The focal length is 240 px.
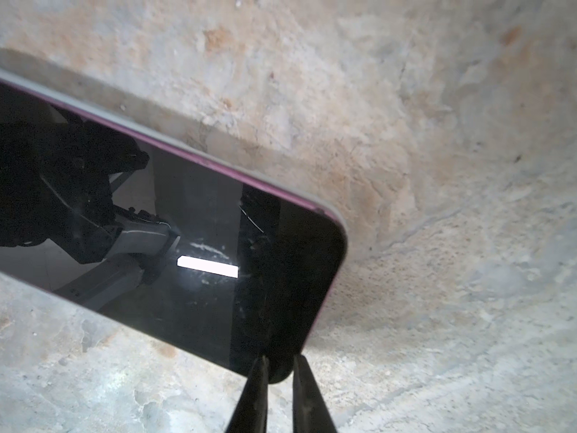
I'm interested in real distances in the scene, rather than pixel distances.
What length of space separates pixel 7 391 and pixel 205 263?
14.9 centimetres

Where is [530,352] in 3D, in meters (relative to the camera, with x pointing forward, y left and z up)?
(0.106, -0.102, -0.054)

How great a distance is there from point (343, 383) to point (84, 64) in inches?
6.37

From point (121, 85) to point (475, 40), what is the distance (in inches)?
4.67

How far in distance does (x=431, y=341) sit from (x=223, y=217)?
10.1cm

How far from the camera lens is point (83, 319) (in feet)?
0.358

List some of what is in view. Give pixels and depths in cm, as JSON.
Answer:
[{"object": "phone", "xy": [150, 209], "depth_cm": 9.1}]

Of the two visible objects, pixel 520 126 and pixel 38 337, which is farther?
pixel 38 337

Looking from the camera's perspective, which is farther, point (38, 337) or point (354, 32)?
point (38, 337)

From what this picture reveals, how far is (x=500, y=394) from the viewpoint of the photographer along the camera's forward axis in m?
0.110

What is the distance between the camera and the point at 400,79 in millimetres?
86

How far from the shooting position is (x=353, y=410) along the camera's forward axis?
0.115m

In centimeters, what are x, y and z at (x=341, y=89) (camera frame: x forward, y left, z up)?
(8.7, -1.7, 4.0)

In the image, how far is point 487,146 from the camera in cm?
8.9

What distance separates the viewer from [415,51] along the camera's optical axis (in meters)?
0.084

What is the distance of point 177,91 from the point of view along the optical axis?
0.088m

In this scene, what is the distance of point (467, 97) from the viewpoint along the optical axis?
0.086 metres

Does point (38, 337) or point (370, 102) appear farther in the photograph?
point (38, 337)
